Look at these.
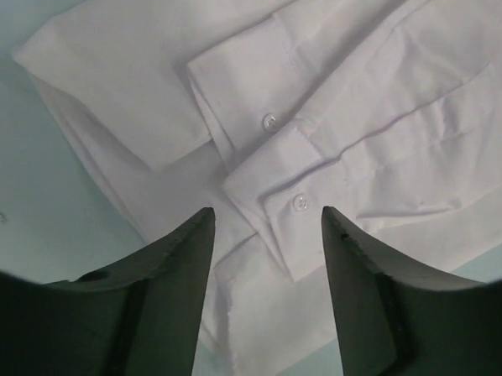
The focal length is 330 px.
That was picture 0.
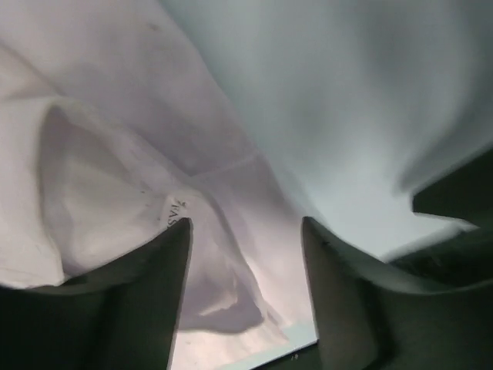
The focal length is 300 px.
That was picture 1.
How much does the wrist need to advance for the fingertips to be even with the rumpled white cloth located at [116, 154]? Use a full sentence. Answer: The remaining forward travel before the fingers are even with the rumpled white cloth located at [116, 154] is 0.028 m.
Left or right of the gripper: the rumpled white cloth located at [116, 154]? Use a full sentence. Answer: Measured against the claw, the rumpled white cloth located at [116, 154] lies left.
